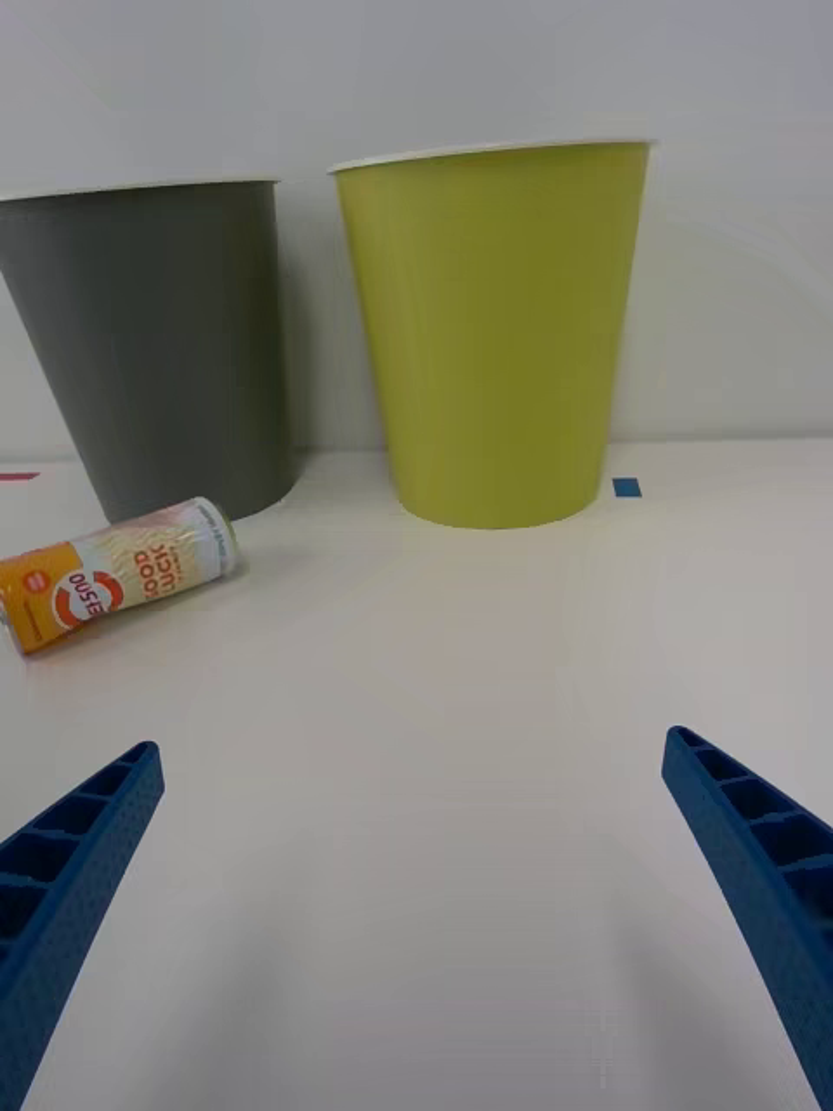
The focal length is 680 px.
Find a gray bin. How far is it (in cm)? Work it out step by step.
Position in the image: (157, 337)
Edges: (42, 366), (284, 345)
Span in pixels = √((284 - 42)² + (366 - 345)²) = 243 px
Physical span ≈ 16.6 cm
Depth = focal length × physical span / span in pixels = 680 × 16.6 / 243 = 46.5 cm
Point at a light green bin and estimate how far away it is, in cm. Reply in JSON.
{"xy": [495, 330], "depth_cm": 40.0}
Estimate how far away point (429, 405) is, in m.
0.438
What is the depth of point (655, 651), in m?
0.336
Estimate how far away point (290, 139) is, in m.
0.513
